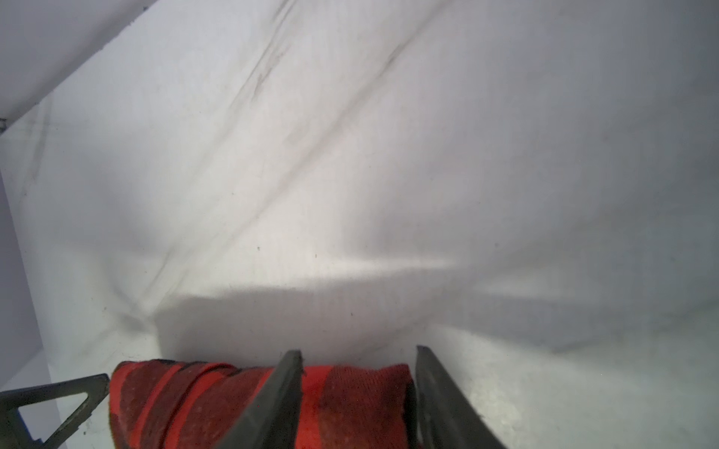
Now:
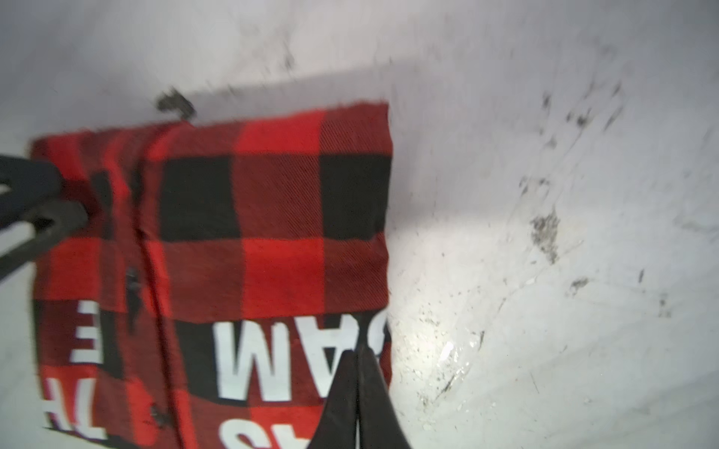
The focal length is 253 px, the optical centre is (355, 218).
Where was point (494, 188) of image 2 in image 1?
out of view
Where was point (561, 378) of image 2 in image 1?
out of view
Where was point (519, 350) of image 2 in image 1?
out of view
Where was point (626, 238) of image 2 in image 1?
out of view
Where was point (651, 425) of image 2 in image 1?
out of view
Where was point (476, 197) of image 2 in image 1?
out of view
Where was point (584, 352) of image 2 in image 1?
out of view
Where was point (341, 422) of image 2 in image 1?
on the gripper
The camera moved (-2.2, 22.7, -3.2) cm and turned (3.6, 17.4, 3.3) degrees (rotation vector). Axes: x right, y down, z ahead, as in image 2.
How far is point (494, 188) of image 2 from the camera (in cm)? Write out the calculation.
Match in image 1: out of view, so can't triangulate
Estimated depth: about 15.0 cm
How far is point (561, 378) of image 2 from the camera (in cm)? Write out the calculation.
Match in image 1: out of view, so can't triangulate
Estimated depth: about 15.4 cm
